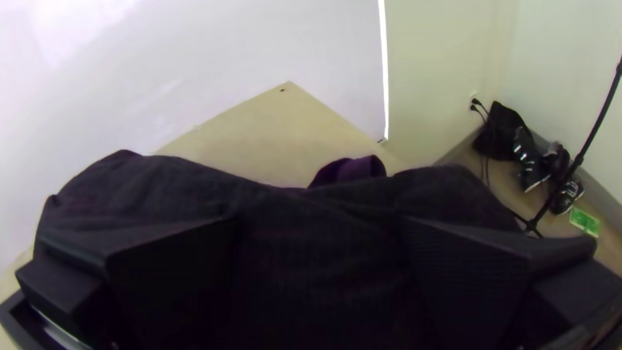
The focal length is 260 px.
The z-distance from the camera to the surface at (160, 41) is 33 centimetres.
The surface at (499, 103) lies at a distance from the surface at (453, 70) of about 66 centimetres.
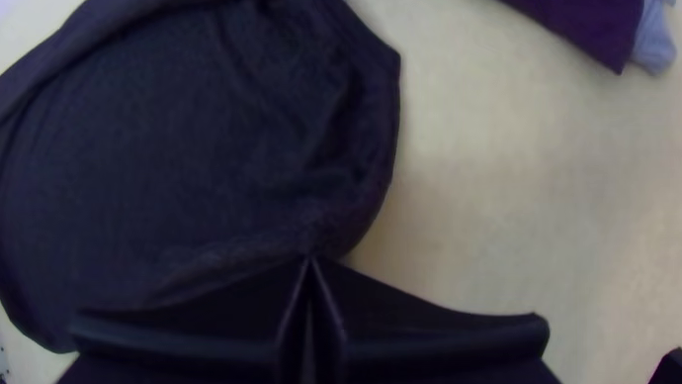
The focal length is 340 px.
The z-distance from the camera to the surface at (424, 187) is 19 centimetres.
The surface at (67, 30) lies at a distance from the surface at (130, 128) of about 18 centimetres.
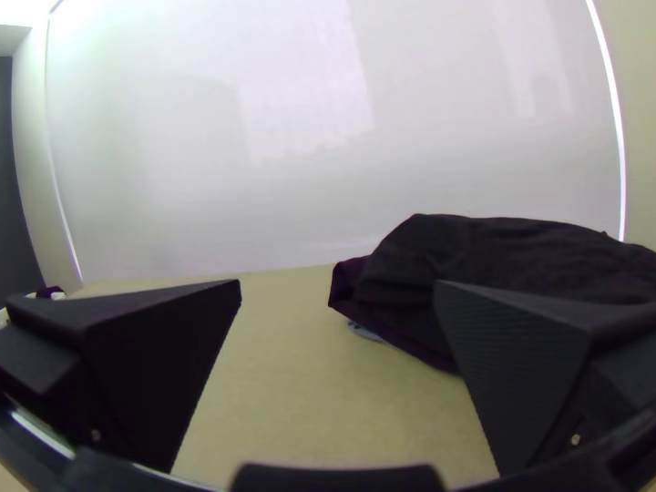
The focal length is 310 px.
The z-distance from the camera to the surface at (392, 208) is 66 centimetres.
The surface at (392, 208) lies at a distance from the surface at (456, 154) of about 18 centimetres.
